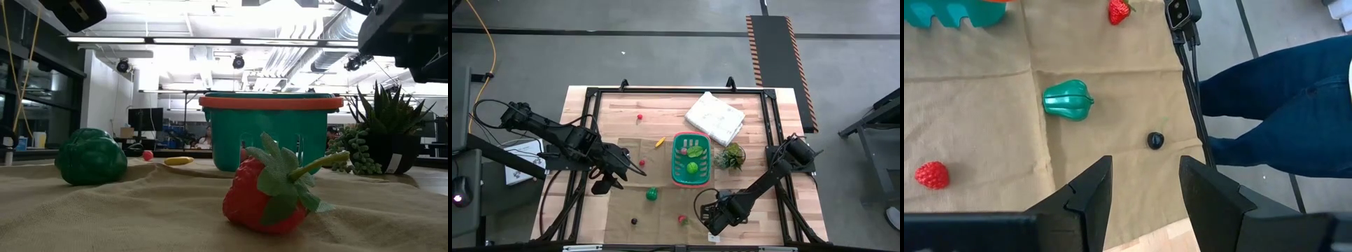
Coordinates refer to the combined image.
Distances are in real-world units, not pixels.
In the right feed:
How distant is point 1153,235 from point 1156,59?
259mm

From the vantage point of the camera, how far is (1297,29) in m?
2.239

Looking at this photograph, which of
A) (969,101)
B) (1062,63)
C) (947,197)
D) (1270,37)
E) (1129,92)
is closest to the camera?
(947,197)

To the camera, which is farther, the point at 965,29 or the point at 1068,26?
the point at 1068,26

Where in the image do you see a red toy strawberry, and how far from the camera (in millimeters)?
[933,174], 210 millimeters

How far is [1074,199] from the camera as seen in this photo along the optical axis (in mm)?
64

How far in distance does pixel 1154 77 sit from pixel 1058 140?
17.3 cm

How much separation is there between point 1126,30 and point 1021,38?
0.497 ft

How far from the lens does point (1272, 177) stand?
155.5 cm

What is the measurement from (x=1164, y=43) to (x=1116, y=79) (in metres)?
0.115

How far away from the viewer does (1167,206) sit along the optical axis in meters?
0.320

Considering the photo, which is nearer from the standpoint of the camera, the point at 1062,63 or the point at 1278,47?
the point at 1062,63

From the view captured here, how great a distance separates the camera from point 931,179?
0.689 feet

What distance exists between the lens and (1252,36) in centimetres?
191.5

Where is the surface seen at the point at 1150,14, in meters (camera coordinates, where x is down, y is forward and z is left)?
(-0.187, 0.373, -0.035)

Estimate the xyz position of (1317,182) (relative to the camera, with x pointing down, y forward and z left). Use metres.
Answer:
(0.420, 1.736, -1.455)

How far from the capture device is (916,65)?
0.769 ft

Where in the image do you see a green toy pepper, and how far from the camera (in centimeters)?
(1067, 100), 26.1 centimeters

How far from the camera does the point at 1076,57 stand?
1.006ft
